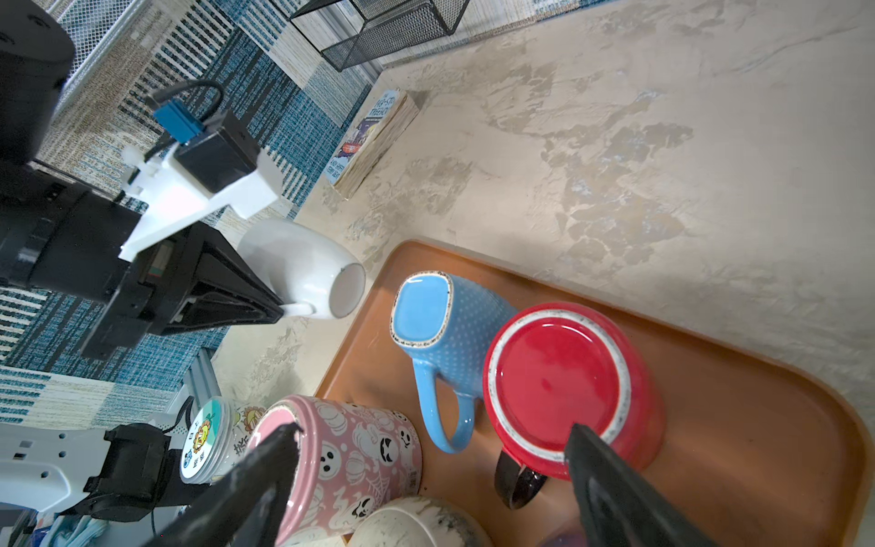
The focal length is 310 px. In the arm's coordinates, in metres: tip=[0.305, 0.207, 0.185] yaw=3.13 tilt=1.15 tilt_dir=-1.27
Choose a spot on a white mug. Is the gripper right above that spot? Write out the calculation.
White mug: pixel (303, 262)
Spot straight below the gripper: (523, 460)
Offset right in the image ≈ -0.156 m
Offset up in the image ≈ 0.144 m
Image right, in the arm's axes = (cos(yaw), sin(yaw)) = (cos(3.13), sin(3.13)) = (-1.000, 0.012)
Image up, in the arm's axes = (-sin(yaw), cos(yaw)) = (-0.012, -1.000)
Move = offset right × image right + offset up × image up = -0.156 × (-1.000, 0.012) + 0.144 × (-0.012, -1.000) = (0.154, -0.146) m
New position = tip + move = (0.305, 0.207) + (0.154, -0.146) = (0.459, 0.061) m
Distance to move = √(0.154² + (-0.146)²) = 0.212 m
Lined up (within 0.02 m)? 0.212 ≥ 0.02, so no
